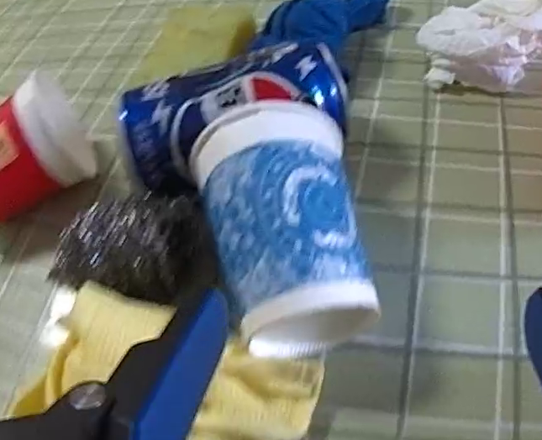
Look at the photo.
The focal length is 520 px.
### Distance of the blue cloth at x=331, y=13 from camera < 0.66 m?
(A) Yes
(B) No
(A)

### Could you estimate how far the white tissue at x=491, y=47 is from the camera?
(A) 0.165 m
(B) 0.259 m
(B)

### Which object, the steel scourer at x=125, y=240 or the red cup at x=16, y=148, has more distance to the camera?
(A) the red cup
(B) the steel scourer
(A)

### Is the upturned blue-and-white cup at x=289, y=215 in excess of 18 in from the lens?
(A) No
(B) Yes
(A)

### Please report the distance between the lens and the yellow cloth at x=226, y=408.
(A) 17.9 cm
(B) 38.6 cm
(A)

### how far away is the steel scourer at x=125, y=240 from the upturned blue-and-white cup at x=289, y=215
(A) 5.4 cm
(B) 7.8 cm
(B)

